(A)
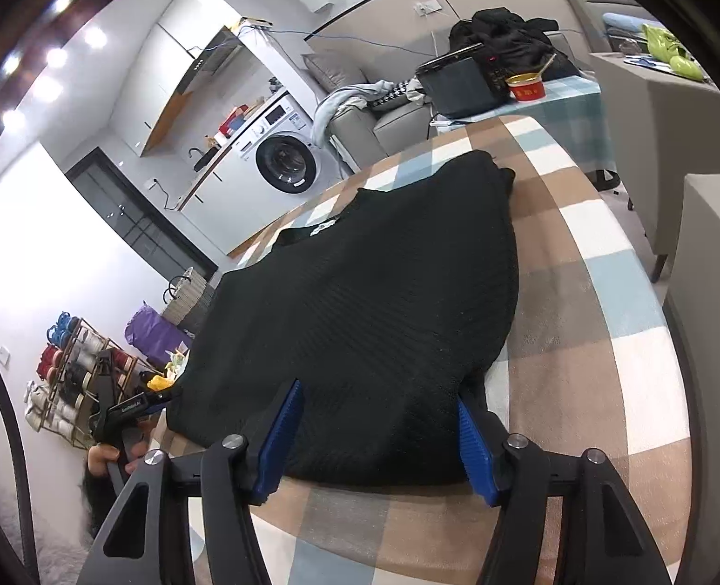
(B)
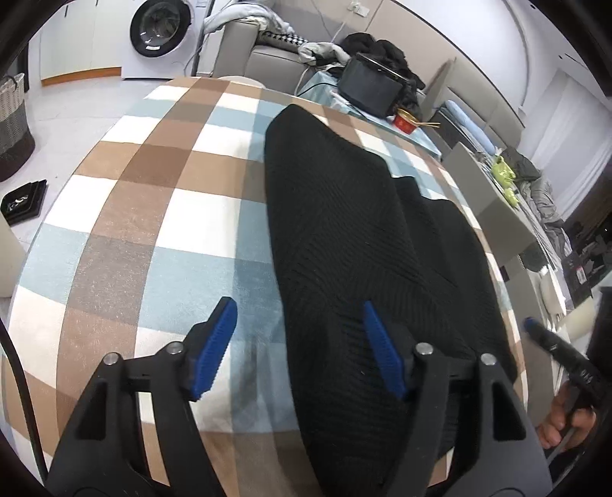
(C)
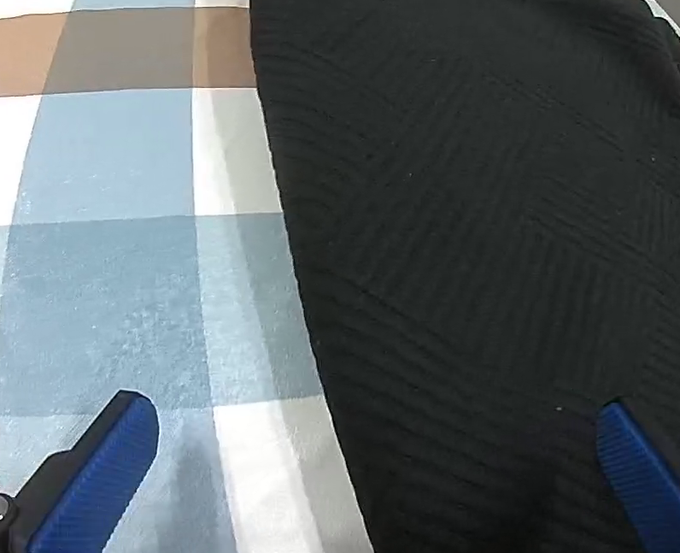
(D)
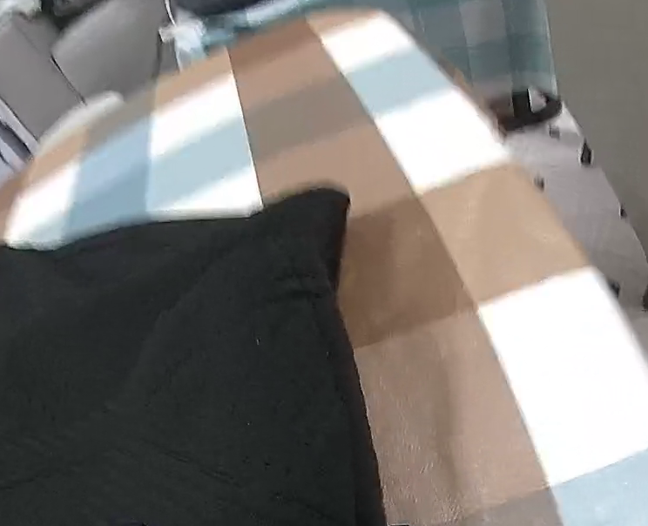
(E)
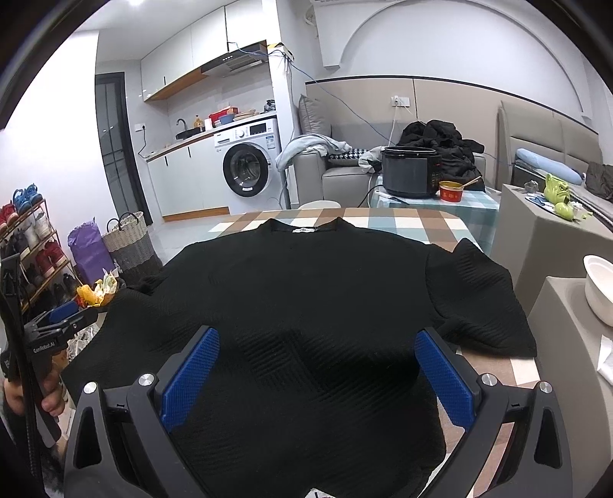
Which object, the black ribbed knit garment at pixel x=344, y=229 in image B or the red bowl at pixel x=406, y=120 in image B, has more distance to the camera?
the red bowl
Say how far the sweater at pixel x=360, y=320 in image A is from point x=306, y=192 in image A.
80.7 inches
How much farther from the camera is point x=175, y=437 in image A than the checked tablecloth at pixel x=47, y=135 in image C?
5.5 inches
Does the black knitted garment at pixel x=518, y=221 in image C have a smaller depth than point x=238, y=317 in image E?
yes
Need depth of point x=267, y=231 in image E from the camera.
20.6 inches
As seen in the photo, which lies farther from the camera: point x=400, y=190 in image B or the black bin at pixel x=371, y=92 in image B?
the black bin at pixel x=371, y=92 in image B
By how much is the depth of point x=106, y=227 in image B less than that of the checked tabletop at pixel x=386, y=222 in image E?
15.3 inches
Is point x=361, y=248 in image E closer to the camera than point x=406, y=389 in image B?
no
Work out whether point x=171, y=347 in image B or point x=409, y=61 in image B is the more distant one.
point x=409, y=61 in image B
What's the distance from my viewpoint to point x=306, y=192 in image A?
81.4 inches
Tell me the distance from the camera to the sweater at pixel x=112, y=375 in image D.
7.6 inches
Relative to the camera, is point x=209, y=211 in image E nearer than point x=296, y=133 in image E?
no
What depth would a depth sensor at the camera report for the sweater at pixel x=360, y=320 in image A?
8.7 inches
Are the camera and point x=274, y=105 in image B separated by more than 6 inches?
yes
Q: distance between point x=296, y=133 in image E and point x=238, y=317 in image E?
72.9 inches
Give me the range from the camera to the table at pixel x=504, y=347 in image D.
6.1 inches
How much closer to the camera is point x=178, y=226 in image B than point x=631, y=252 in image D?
18.7 inches
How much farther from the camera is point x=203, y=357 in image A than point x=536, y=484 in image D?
10.1 inches
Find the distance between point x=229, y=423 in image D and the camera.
6.1 inches
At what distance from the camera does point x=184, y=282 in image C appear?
6.1 inches
